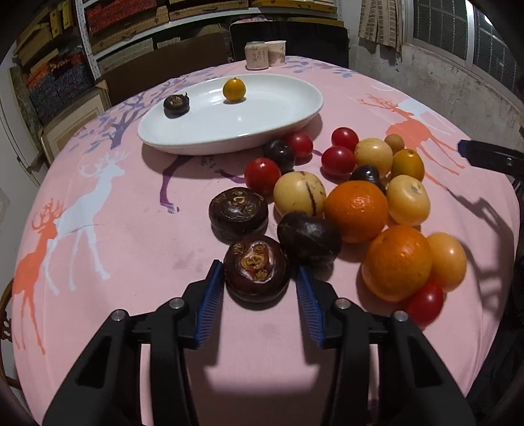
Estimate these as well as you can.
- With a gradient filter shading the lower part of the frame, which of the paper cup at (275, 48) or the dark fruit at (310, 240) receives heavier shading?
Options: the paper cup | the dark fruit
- the dark fruit
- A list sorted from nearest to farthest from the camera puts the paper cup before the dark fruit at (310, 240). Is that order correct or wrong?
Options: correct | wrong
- wrong
